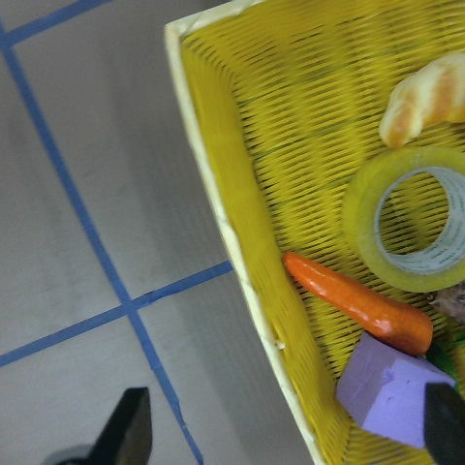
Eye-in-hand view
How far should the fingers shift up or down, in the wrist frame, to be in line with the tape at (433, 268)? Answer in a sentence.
I'd say 1.1 cm up.
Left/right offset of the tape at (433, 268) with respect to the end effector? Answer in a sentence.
It comes to 12.8 cm to the right.
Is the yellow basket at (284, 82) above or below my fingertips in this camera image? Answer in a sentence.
In the camera image, the yellow basket at (284, 82) is above the fingertips.
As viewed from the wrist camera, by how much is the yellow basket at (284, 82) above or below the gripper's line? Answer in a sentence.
Shift 15.7 cm up to line up.
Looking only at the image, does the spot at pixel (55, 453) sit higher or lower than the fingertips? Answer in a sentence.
In the image, the spot at pixel (55, 453) appears lower than the fingertips.
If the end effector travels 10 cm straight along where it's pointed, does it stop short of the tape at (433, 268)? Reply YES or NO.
YES.
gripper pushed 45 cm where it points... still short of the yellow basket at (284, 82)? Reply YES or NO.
NO.
